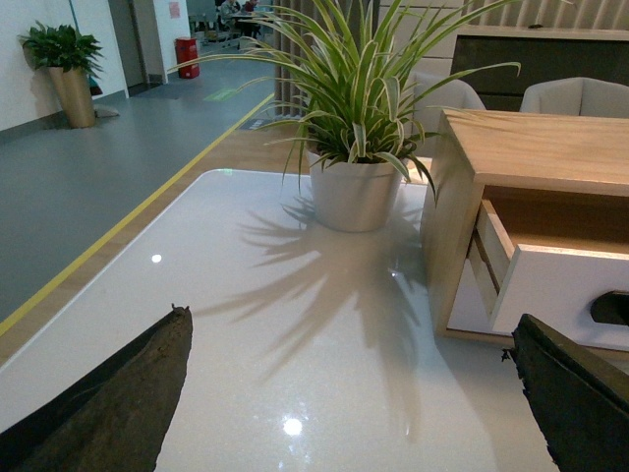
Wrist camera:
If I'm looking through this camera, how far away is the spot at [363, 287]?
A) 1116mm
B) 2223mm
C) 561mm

C

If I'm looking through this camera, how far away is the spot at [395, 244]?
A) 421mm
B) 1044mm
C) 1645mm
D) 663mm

D

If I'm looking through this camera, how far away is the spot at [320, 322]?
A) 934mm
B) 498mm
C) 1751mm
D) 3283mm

B

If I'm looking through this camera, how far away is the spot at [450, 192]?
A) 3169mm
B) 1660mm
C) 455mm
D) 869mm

C

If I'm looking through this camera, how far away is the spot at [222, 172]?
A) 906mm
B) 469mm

A

